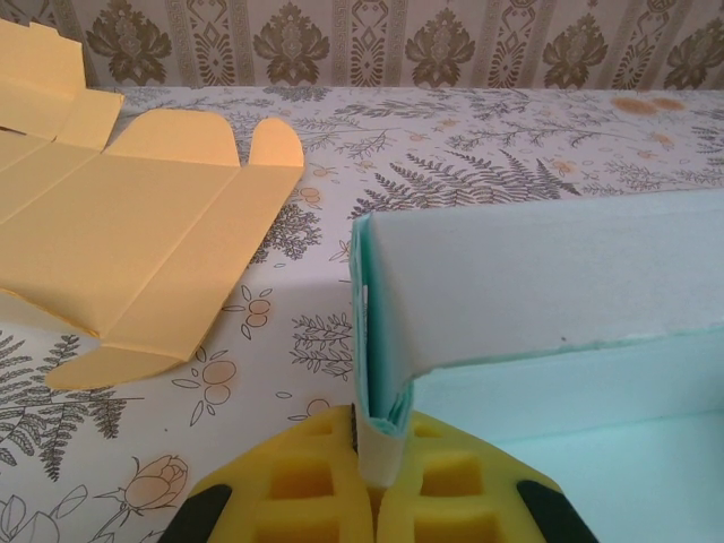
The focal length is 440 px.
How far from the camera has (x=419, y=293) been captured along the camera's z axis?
0.222ft

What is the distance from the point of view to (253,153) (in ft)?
0.908

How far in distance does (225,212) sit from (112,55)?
0.269m

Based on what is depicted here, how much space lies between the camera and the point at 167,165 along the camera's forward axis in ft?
0.911

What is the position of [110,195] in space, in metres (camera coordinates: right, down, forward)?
(-0.147, -0.044, 0.252)

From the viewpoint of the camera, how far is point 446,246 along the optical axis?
0.076m

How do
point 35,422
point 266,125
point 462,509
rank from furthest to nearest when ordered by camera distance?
point 266,125 → point 35,422 → point 462,509

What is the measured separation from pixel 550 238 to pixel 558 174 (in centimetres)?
26.0

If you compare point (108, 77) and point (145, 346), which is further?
point (108, 77)

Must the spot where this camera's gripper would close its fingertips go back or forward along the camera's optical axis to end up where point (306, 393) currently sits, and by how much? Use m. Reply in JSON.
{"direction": "forward", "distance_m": 0.078}

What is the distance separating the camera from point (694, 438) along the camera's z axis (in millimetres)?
158

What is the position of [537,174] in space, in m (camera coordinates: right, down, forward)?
(0.120, -0.068, 0.306)

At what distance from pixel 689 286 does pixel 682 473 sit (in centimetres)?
11.7

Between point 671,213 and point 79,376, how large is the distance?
174 mm

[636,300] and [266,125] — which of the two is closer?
[636,300]

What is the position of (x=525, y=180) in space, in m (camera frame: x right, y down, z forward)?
(0.109, -0.062, 0.299)

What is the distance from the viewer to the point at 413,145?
32.7 centimetres

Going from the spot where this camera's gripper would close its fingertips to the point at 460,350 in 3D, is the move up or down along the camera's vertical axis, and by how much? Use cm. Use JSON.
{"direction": "up", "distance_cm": 2.4}

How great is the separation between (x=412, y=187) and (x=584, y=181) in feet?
0.405

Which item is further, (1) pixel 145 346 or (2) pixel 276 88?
(2) pixel 276 88

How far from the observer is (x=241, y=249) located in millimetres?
213

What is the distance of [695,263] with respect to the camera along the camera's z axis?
7.4cm

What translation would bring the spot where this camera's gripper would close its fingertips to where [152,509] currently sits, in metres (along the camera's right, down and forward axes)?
(-0.069, 0.041, 0.044)

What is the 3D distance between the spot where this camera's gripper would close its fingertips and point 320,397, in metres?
0.080

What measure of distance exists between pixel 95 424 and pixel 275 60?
35.9 centimetres

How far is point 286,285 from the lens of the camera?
0.213 metres

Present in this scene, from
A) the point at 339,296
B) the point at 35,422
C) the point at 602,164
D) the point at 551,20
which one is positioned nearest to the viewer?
the point at 35,422
